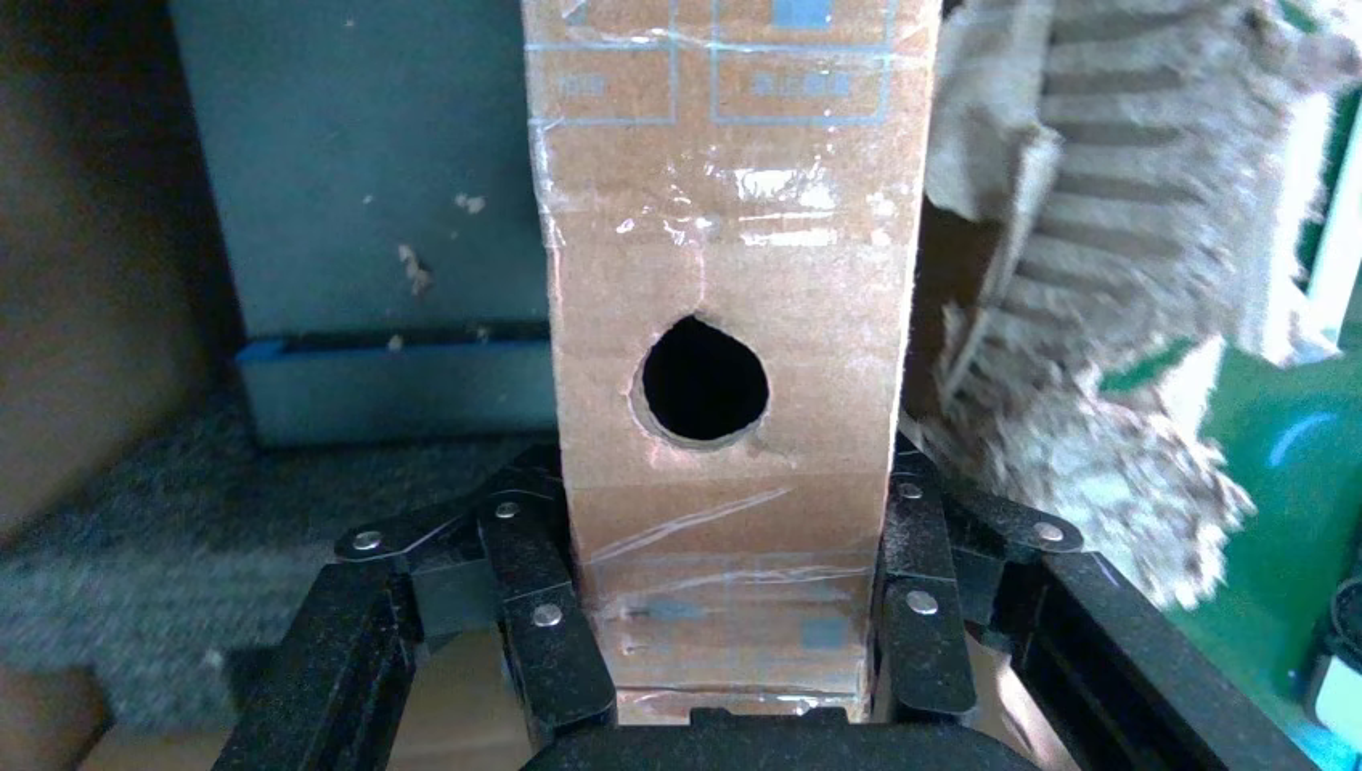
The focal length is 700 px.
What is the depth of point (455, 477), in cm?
26.7
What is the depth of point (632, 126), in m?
0.087
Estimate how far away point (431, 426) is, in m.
0.290
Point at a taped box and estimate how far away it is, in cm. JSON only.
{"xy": [729, 111], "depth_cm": 8.6}
